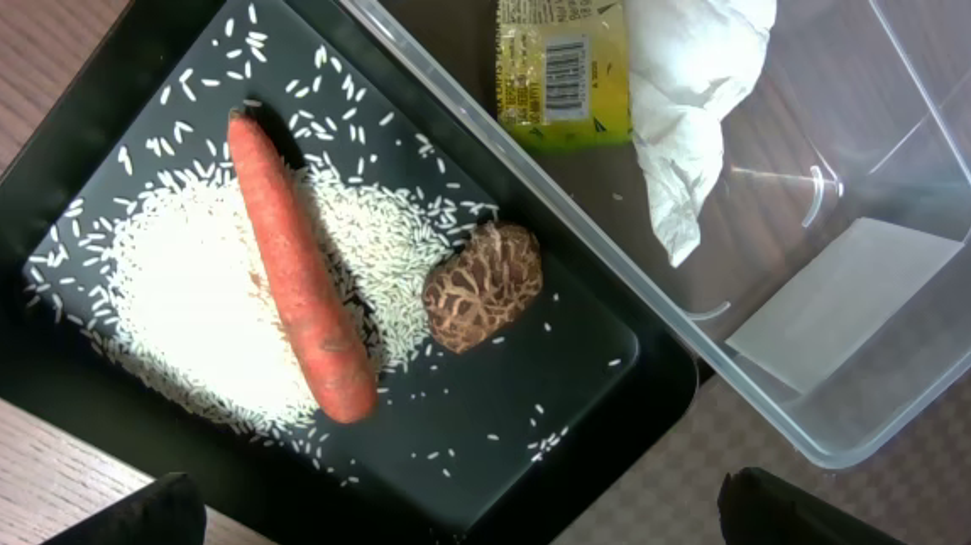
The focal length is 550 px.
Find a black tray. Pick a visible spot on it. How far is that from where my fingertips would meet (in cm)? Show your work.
Where the fingertips would meet: at (458, 500), depth ≈ 9.5 cm
Black tray: at (428, 535), depth ≈ 30.9 cm
Ahead = object depth - fingertip depth = 30.9 - 9.5 = 21.4 cm
Right of the fingertips ≈ -1.9 cm
Down from the fingertips ≈ 9.6 cm
Distance = √(ahead² + right² + down²) = √(21.4² + (-1.9)² + 9.6²) = 23.5 cm
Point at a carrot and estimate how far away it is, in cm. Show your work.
Location: (330, 352)
Edges: (230, 120), (358, 419)
Size in pixels = √((358 - 230)² + (419 - 120)²) = 325 px
Physical size ≈ 13.2 cm
Depth = focal length × physical size / size in pixels = 550 × 13.2 / 325 = 22.3 cm
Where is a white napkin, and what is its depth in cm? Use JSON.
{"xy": [699, 39], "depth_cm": 21.8}
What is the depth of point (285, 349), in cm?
25.5
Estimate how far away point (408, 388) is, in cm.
27.4
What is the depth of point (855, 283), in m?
0.256
